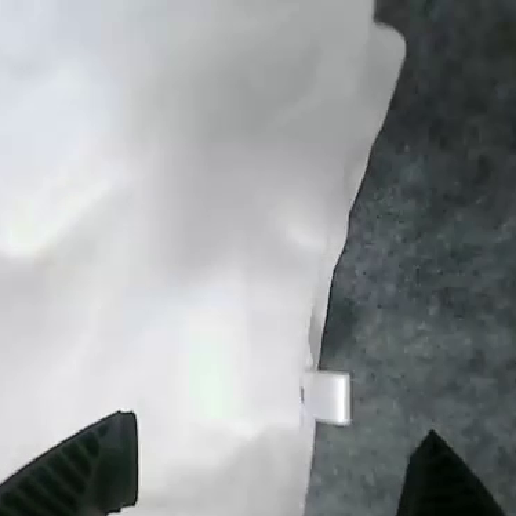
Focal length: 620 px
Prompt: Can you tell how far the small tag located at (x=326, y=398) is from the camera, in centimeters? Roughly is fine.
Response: about 19 cm

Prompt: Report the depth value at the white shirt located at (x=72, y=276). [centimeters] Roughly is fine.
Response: about 18 cm

